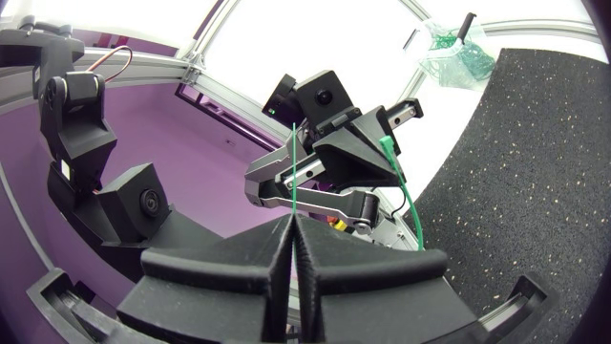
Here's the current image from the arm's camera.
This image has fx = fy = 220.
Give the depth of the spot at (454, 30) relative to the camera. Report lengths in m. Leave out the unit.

0.44

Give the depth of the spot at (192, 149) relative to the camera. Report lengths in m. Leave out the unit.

2.47

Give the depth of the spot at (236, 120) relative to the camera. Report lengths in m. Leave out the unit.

2.90

